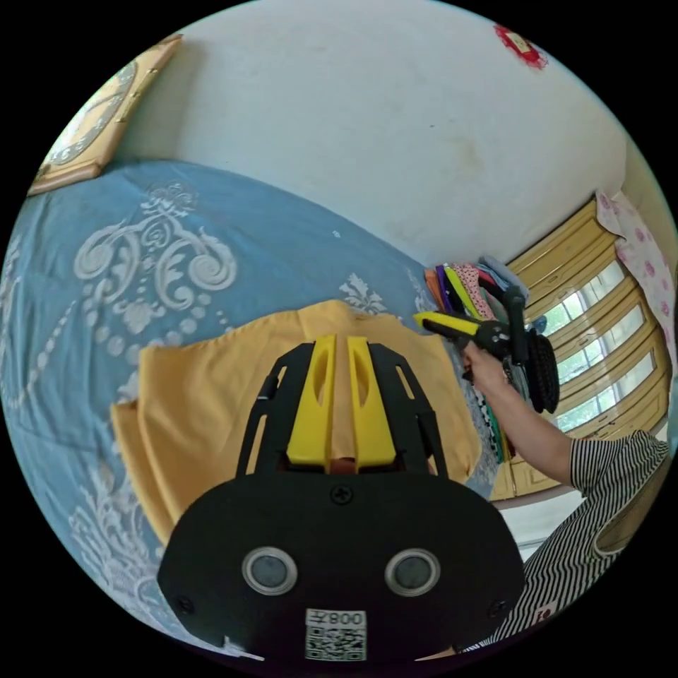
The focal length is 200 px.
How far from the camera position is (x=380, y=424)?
0.236 ft

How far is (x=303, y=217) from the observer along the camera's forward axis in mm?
394

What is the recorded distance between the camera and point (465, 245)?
2.805 feet

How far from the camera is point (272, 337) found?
216 millimetres

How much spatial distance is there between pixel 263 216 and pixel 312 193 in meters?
0.229

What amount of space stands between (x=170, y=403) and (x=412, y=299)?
0.604 meters

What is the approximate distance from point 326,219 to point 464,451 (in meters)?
0.655

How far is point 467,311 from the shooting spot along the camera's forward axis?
2.086 feet

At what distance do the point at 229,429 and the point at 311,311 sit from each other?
0.181 meters

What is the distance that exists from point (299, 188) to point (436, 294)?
0.622 m

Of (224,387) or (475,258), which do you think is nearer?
(224,387)

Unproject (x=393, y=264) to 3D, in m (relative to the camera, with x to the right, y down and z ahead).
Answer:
(0.174, -0.266, 0.615)

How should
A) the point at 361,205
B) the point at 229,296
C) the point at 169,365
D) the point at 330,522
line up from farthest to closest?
the point at 361,205
the point at 229,296
the point at 169,365
the point at 330,522

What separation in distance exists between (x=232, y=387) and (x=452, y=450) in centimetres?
41.2

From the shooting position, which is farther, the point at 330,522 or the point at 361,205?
the point at 361,205

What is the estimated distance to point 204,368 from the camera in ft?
0.520

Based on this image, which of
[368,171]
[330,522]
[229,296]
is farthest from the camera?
[368,171]

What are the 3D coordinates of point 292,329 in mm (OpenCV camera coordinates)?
(-59, -19, 237)

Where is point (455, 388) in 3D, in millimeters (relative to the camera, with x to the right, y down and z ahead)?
(291, 112, 449)

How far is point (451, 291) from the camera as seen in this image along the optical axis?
2.212ft

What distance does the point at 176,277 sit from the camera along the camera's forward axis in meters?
0.176

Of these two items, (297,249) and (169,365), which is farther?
(297,249)

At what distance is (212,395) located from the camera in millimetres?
153
